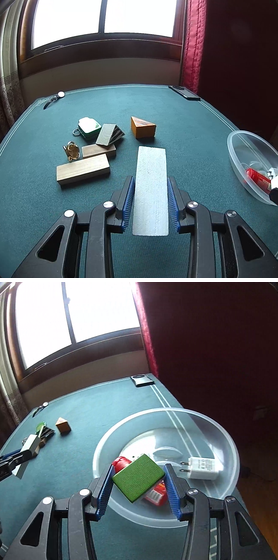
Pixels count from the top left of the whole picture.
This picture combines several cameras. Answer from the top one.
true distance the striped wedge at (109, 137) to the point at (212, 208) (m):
0.207
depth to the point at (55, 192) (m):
0.165
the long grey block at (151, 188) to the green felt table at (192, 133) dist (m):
0.235
